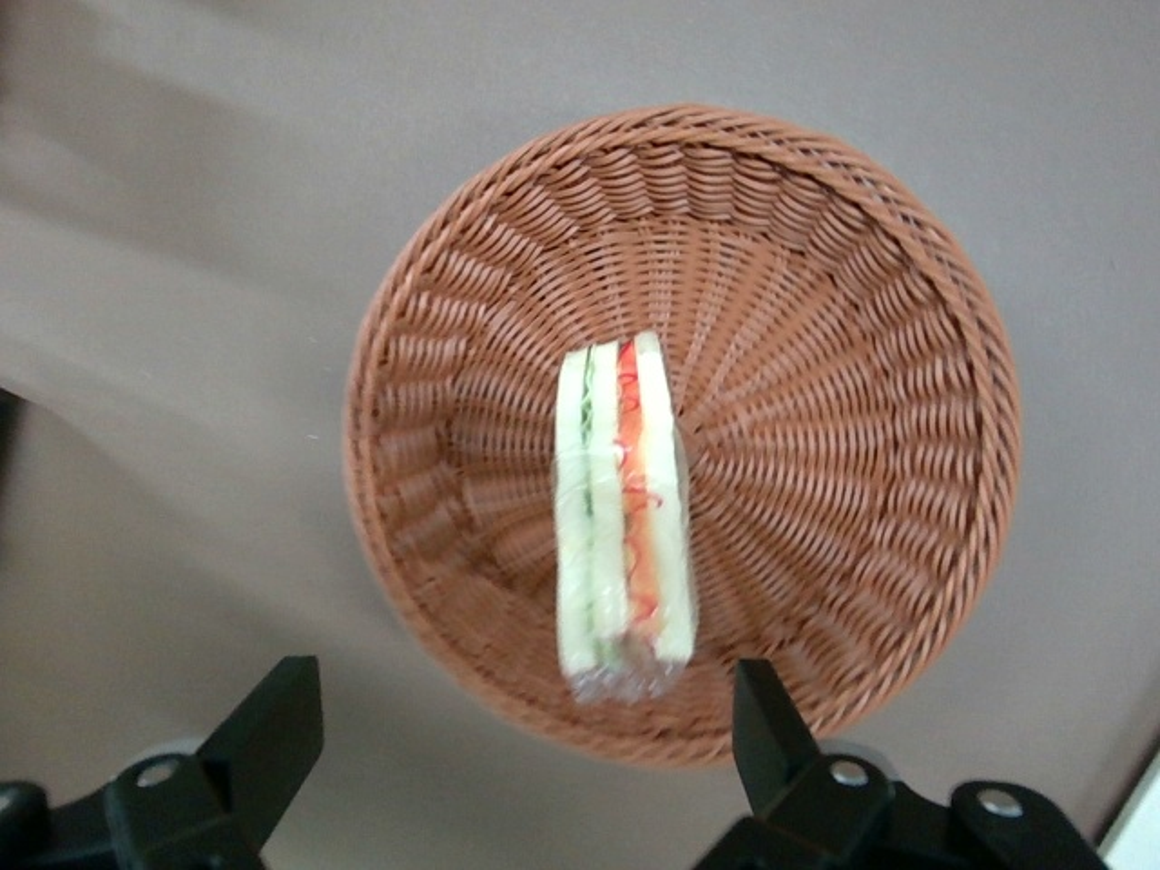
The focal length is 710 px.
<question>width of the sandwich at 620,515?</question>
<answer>5.2 centimetres or so.</answer>
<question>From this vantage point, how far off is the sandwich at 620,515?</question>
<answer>Around 27.4 centimetres.</answer>
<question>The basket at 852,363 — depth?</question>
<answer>Around 32.9 centimetres.</answer>
